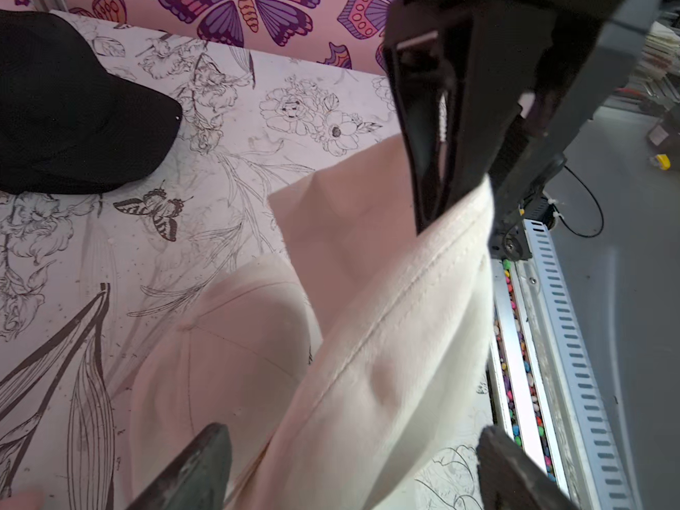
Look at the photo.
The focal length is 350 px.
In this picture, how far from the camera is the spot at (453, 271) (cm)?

Close to 9.6 centimeters.

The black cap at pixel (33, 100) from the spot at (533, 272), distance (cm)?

About 61.0 centimeters apart.

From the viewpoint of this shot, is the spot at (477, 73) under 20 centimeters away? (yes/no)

yes

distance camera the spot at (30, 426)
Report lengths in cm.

It's 31.6 centimeters away.

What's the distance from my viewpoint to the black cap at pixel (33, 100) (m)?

Roughly 0.367 meters from the viewpoint.

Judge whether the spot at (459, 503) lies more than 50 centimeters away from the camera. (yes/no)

no

